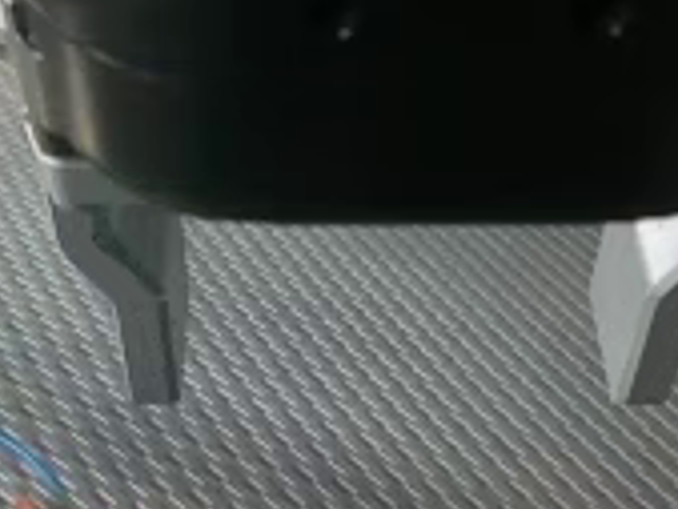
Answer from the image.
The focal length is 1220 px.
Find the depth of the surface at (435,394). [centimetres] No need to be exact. 67 cm from the camera.
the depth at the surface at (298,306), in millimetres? Estimated at 718 mm.
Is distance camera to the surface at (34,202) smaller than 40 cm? No
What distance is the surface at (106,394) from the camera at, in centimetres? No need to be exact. Maybe 62 cm.
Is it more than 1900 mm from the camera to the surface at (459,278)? No
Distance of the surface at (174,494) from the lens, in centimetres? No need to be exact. Roughly 56 cm from the viewpoint.
